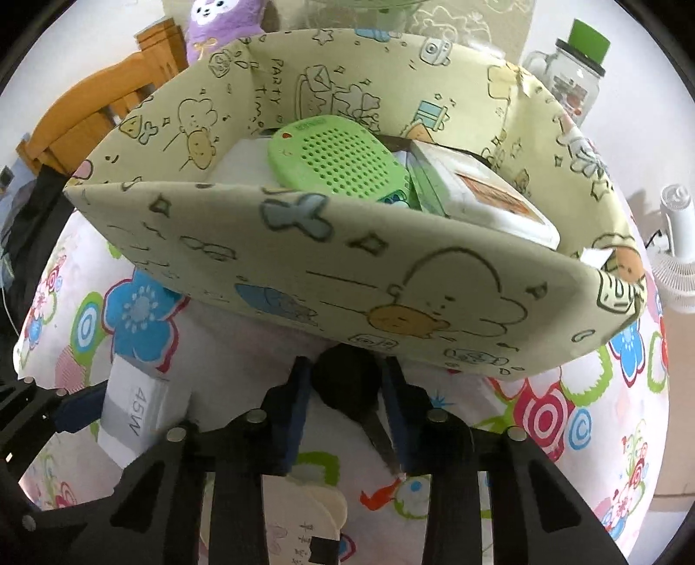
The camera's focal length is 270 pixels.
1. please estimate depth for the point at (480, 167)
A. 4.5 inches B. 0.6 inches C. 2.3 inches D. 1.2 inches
A
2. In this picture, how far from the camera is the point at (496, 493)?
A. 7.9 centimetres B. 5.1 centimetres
B
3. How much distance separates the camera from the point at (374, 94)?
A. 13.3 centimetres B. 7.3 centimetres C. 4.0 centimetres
A
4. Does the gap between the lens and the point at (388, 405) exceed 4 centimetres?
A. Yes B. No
A
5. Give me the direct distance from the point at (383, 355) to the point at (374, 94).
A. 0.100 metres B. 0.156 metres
B
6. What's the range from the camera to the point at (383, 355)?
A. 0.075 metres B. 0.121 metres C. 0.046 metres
B
